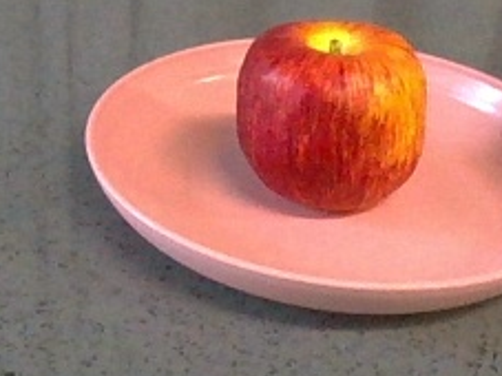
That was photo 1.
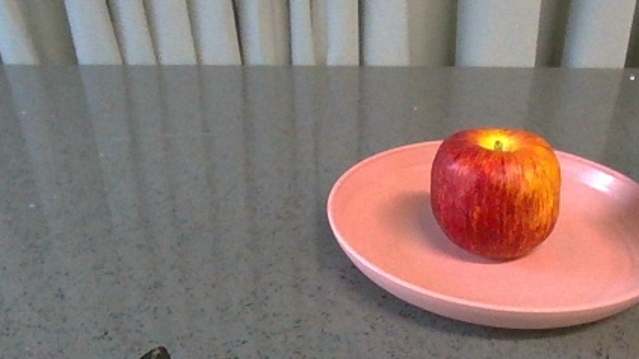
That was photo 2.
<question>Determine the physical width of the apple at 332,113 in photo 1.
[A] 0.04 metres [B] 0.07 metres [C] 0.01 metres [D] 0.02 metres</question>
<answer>[B] 0.07 metres</answer>
